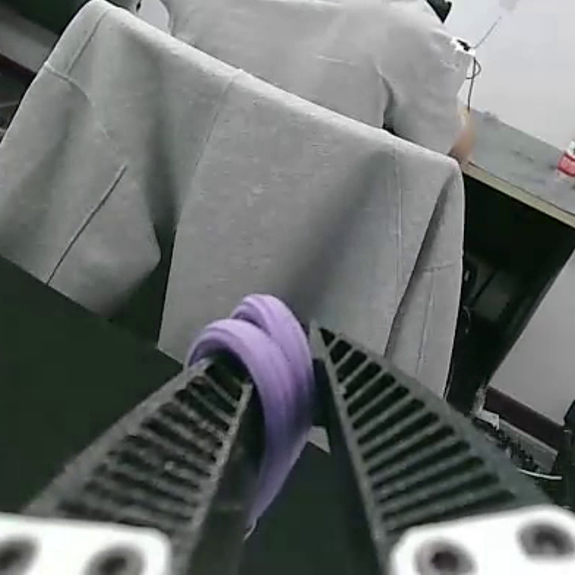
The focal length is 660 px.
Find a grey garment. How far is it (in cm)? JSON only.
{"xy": [149, 157], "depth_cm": 78.3}
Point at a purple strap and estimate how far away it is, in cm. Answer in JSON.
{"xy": [264, 334], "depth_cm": 12.2}
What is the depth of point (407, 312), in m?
0.746
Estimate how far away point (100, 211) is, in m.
0.800
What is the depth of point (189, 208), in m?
0.764
